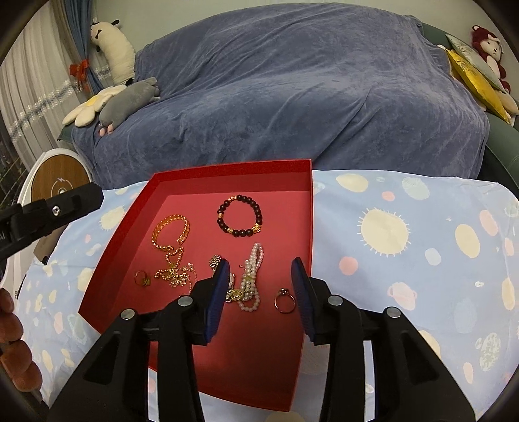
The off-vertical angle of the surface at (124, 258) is 5 deg.
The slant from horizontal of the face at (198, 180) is 85 deg.
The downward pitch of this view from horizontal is 47 deg.
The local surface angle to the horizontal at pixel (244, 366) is 2 deg.
